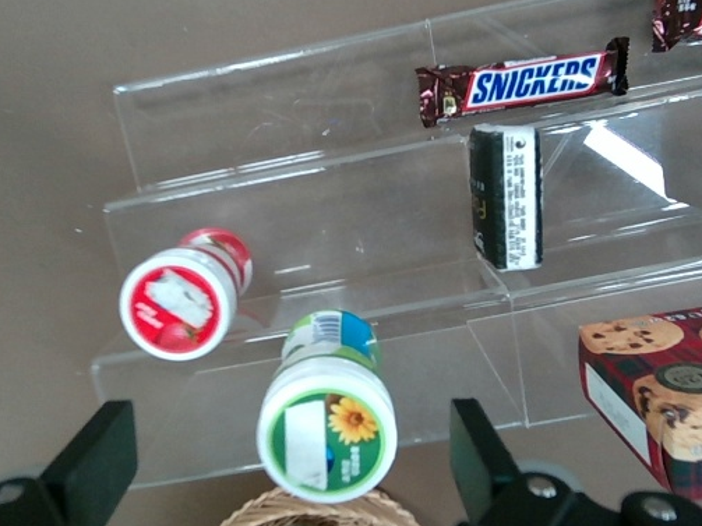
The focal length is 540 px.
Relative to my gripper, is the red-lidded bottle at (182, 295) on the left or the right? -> left
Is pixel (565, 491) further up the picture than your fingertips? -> no
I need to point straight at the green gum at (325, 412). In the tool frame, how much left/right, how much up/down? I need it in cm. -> right: 0.8 centimeters and down: 2.5 centimeters
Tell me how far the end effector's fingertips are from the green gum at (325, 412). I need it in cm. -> 5.2 centimeters
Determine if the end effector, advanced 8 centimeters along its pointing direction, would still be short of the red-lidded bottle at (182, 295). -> yes
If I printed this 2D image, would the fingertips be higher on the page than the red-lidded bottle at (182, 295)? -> no
